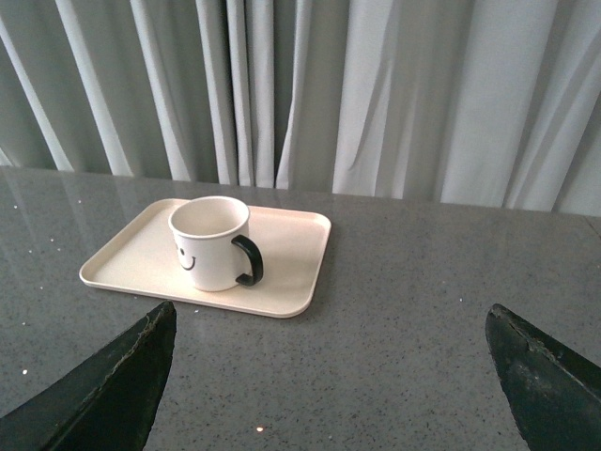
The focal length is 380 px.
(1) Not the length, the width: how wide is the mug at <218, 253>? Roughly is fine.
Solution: I'd say 8 cm.
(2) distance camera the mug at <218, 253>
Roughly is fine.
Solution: 42 cm from the camera.
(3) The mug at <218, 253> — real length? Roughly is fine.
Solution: 12 cm end to end.
